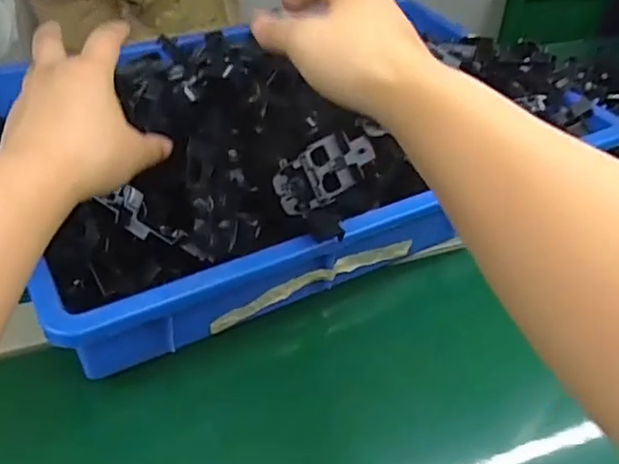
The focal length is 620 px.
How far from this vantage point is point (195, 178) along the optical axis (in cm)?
43.1

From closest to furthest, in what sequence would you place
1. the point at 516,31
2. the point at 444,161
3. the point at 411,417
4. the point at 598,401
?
1. the point at 598,401
2. the point at 444,161
3. the point at 411,417
4. the point at 516,31

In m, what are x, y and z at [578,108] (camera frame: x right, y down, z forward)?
(0.263, -0.120, 0.609)

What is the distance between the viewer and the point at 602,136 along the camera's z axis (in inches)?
22.96

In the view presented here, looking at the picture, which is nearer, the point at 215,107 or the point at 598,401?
the point at 598,401

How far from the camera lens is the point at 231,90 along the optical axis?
434 millimetres

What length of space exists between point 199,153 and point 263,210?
74 millimetres

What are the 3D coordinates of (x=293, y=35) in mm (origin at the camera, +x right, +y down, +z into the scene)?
(-8, -103, 327)

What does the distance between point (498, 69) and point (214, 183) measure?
313mm

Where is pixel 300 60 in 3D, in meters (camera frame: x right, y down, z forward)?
(-0.005, -0.090, 0.328)

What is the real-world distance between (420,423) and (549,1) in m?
1.37

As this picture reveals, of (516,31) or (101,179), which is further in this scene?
(516,31)

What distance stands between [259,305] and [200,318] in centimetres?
5.0

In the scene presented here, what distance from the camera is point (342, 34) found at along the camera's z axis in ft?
1.03

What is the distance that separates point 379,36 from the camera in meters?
0.31

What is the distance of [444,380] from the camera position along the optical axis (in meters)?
0.62

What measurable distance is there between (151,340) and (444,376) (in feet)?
1.04

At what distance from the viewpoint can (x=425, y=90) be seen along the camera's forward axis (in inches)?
11.28

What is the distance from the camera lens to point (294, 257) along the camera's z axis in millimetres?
446

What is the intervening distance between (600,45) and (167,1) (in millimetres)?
820

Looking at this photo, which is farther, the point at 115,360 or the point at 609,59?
the point at 609,59

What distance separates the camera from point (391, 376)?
63.4cm

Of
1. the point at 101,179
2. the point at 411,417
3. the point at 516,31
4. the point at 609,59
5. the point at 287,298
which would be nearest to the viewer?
the point at 101,179
